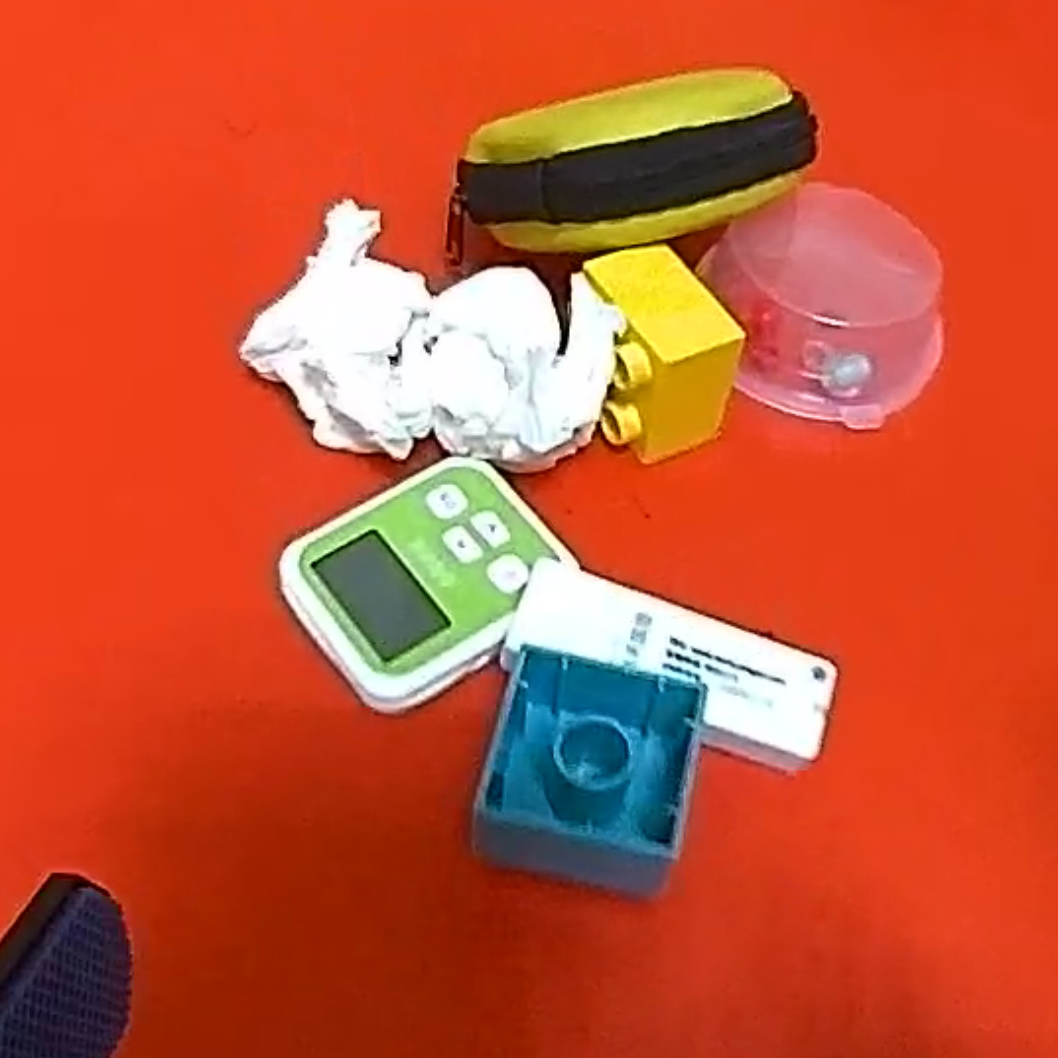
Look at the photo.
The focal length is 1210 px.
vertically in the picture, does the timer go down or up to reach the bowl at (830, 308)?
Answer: Up.
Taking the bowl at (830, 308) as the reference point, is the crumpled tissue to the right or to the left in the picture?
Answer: Left.
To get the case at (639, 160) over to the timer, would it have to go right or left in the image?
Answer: Left.
